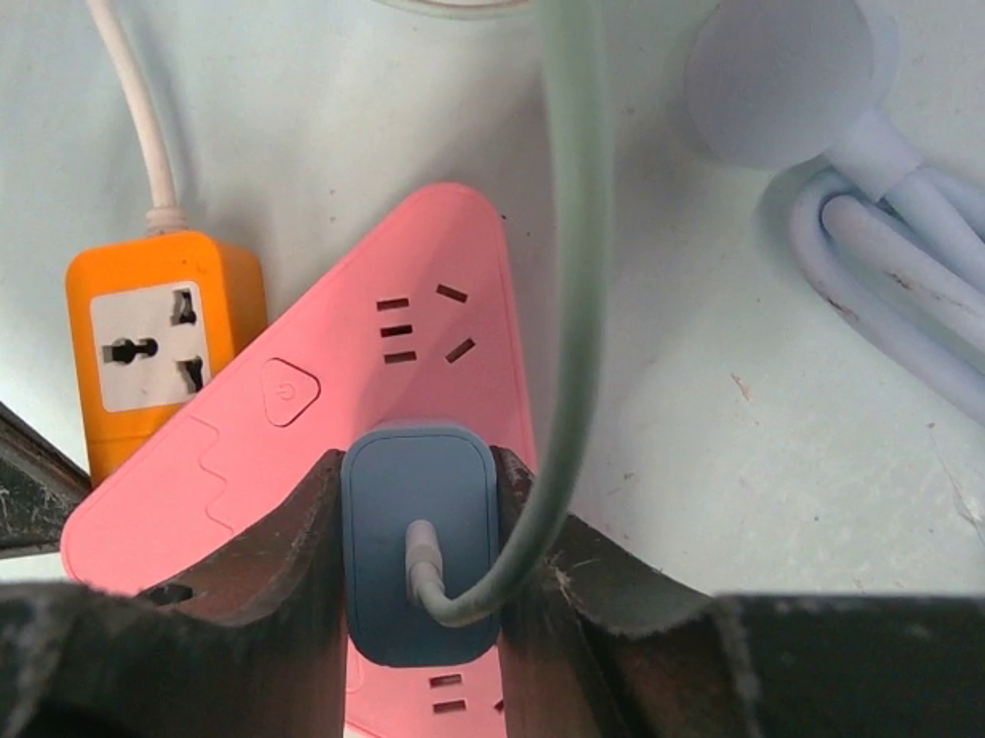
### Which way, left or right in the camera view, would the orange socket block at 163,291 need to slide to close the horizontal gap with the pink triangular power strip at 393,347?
right

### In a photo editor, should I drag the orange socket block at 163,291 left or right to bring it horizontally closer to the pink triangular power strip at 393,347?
right

